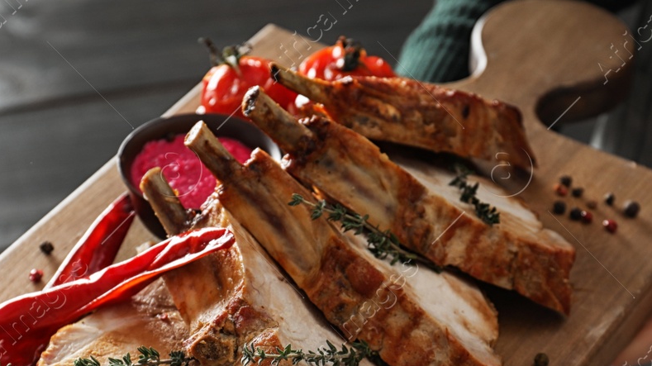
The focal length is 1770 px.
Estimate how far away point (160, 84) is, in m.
0.856
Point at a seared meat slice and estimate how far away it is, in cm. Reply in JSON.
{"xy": [423, 205], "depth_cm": 68.9}
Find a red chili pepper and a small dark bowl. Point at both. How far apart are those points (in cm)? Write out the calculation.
Red chili pepper: pixel (30, 315), depth ≈ 66.2 cm
Small dark bowl: pixel (178, 131), depth ≈ 71.3 cm
Gap in the image plane ≈ 9.0 cm
Depth gap = 71.3 - 66.2 = 5.1 cm
Total distance = √(gap in the image plane² + depth gap²) = √(9.0² + 5.1²) = 10.3 cm
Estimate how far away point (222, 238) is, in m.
0.643
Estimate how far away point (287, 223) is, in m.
0.659
